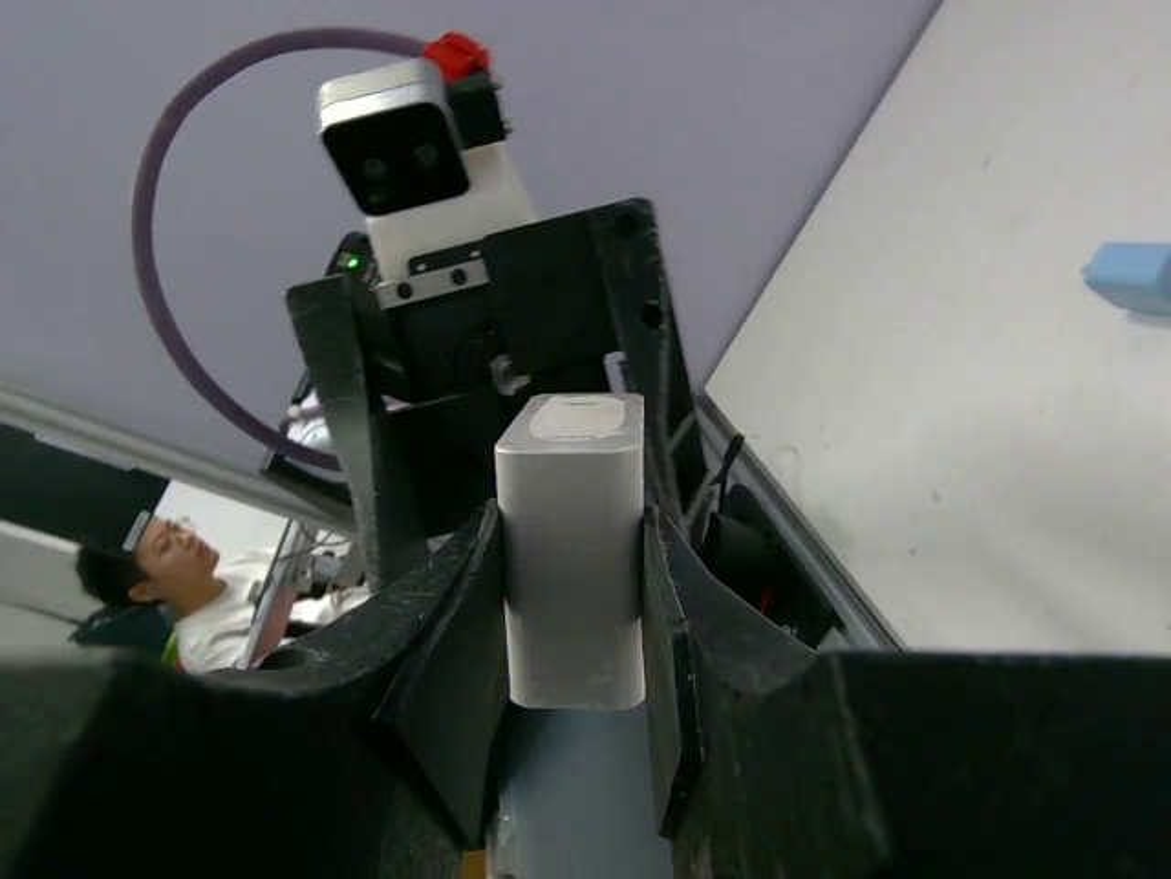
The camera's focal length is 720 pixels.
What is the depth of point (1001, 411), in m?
0.464
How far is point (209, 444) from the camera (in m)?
0.777
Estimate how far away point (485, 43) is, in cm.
67.6
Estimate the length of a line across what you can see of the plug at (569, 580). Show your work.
Physical size ≈ 6.8 cm
Opposite edges: (568, 394), (570, 708)
Size in the image = sqrt((570 - 568)^2 + (708 - 394)^2) = 314 px
